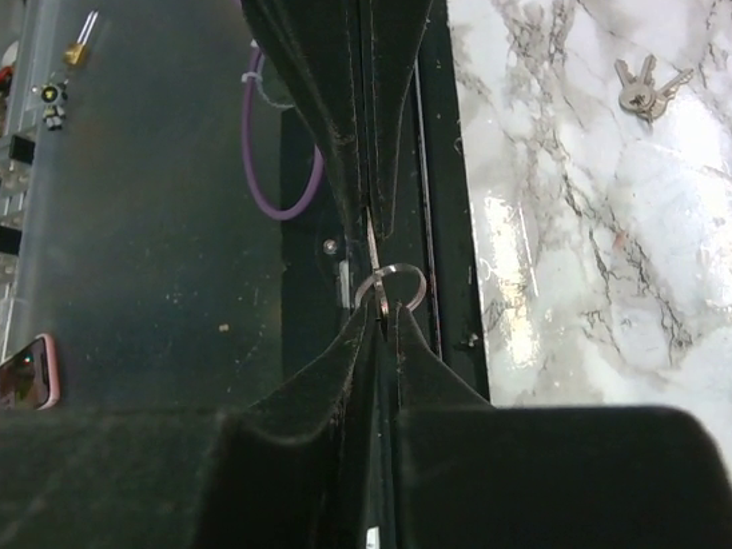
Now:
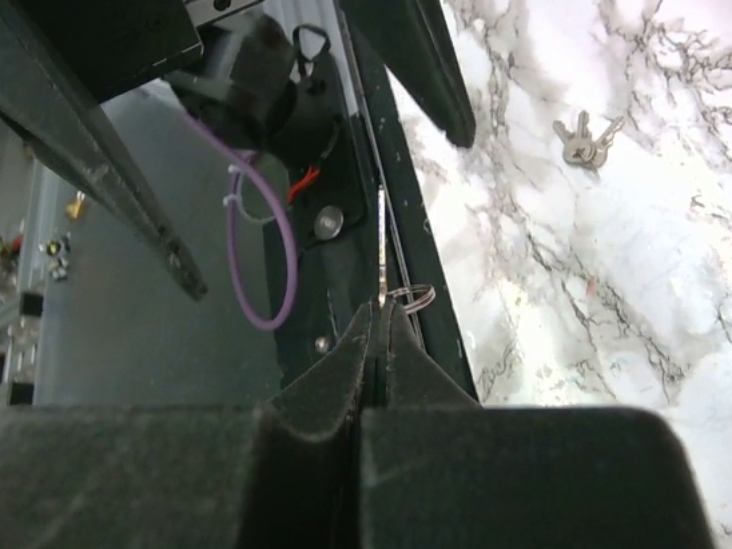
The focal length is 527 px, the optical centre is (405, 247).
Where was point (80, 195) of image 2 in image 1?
[81, 41]
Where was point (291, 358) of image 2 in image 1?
[297, 254]
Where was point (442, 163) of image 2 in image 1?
[487, 82]
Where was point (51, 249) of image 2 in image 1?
[46, 94]
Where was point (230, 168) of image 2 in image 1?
[253, 43]
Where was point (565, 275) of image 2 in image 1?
[595, 224]
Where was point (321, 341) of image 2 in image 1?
[330, 243]
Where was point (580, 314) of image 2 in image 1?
[602, 265]
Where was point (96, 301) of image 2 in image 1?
[93, 158]
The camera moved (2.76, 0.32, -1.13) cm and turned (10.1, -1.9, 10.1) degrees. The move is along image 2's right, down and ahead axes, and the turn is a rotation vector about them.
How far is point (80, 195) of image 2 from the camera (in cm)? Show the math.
Match in image 1: (81, 41)
Lens distortion: small
With the camera's turn undone = (81, 41) rotated by (-10.1, 1.9, -10.1) degrees = (96, 198)
Shift in x = 96 - 80 = 16 px
Pixels from centre = 96 - 405 = -309 px
Depth = (focal length × move right - pixels from centre × move ahead) / shift = (527 × 2.76 - (-309) × (-1.13)) / 16 = (1454.52 - 349.17) / 16 = 1105.35 / 16 = 69.1 cm
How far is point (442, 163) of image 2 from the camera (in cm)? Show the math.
Match in image 1: (487, 82)
Lens distortion: small
With the camera's turn undone = (487, 82) rotated by (-10.1, 1.9, -10.1) degrees = (480, 166)
Shift in x = 480 - 442 = 38 px
Pixels from centre = 480 - 405 = 75 px
Depth = (focal length × move right - pixels from centre × move ahead) / shift = (527 × 2.76 - 75 × (-1.13)) / 38 = (1454.52 - (-84.75)) / 38 = 1539.27 / 38 = 40.5 cm
